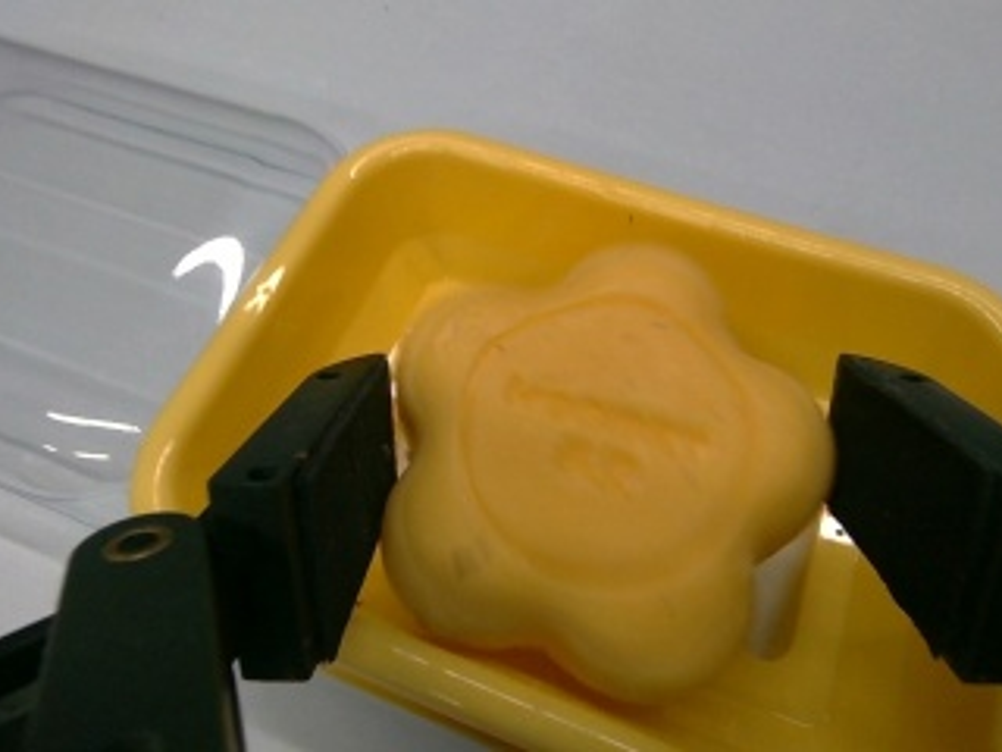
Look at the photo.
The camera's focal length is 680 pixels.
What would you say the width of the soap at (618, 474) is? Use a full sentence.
The real-world width of the soap at (618, 474) is close to 0.06 m.

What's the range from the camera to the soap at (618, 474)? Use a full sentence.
In camera coordinates, the soap at (618, 474) has a depth of 0.09 m.

